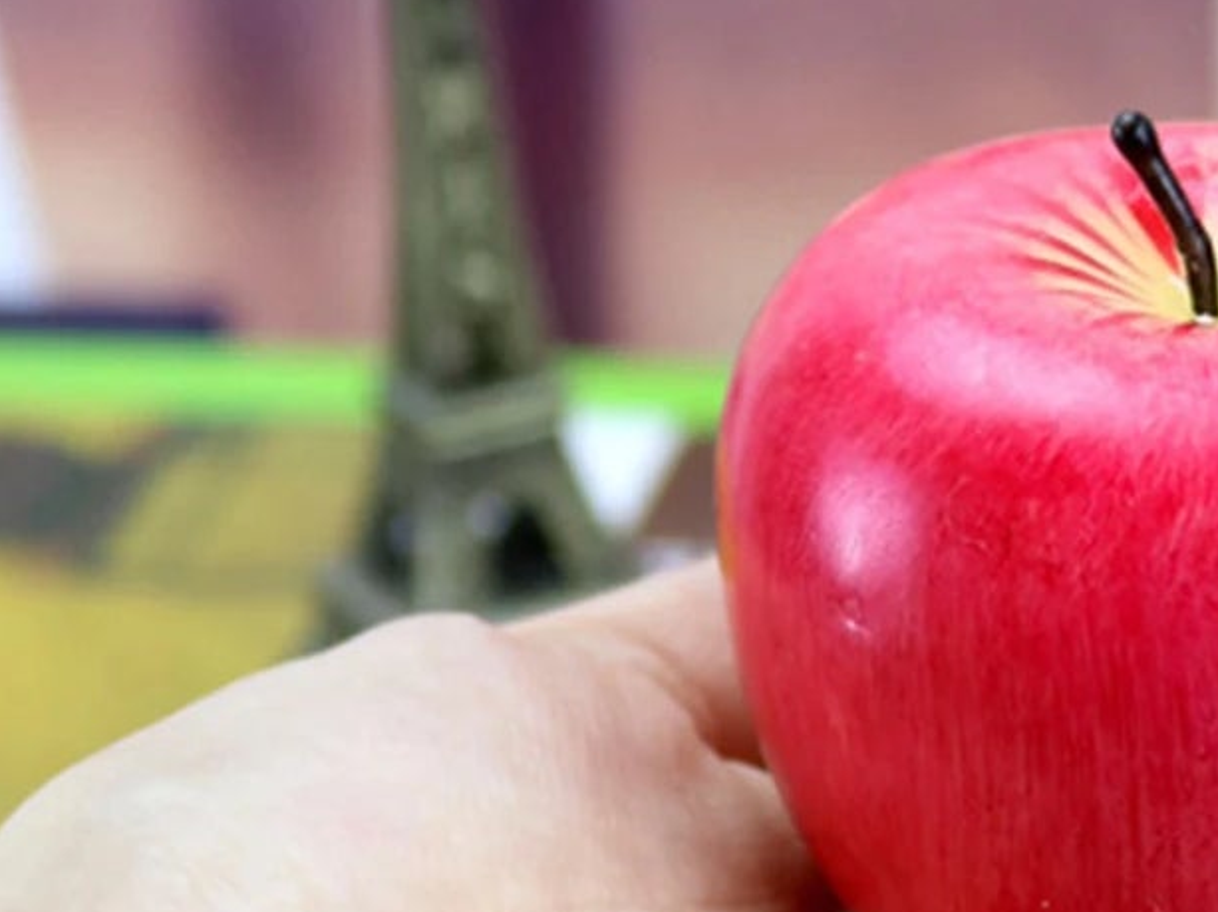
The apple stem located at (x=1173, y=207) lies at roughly 42 cm from the camera.
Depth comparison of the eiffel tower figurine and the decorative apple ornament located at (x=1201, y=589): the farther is the eiffel tower figurine.
